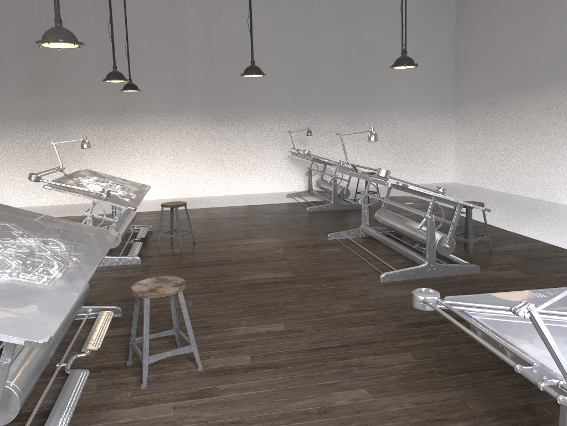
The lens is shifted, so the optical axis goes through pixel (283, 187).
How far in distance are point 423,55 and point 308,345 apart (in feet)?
30.1

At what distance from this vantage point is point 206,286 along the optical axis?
445cm

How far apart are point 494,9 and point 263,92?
15.9 feet

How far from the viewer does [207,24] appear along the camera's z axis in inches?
392

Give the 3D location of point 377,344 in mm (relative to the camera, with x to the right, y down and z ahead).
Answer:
(607, 1016, 3171)

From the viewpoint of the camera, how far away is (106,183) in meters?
6.14

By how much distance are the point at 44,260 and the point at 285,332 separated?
1616 millimetres

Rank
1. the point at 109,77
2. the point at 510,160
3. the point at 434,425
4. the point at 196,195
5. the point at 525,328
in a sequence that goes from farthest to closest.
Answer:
the point at 196,195, the point at 510,160, the point at 109,77, the point at 434,425, the point at 525,328

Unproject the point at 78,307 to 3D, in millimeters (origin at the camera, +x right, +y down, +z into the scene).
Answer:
(-1365, 798, 3262)

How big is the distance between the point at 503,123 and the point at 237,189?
5.48 m

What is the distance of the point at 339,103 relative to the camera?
10.7m

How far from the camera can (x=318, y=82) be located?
34.6 feet

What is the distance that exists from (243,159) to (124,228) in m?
4.95

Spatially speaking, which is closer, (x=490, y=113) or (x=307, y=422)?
(x=307, y=422)

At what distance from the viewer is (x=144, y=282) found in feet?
9.69

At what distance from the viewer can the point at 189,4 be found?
9.85 metres

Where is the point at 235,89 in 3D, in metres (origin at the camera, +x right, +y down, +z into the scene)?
(-1.01, -2.04, 10.22)

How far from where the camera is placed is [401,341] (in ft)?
10.5

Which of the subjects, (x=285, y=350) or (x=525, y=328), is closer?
(x=525, y=328)

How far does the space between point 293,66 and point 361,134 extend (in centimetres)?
210

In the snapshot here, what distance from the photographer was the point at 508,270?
462cm

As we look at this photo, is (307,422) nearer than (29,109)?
Yes

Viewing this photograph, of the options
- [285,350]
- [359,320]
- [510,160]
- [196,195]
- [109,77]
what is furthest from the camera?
[196,195]
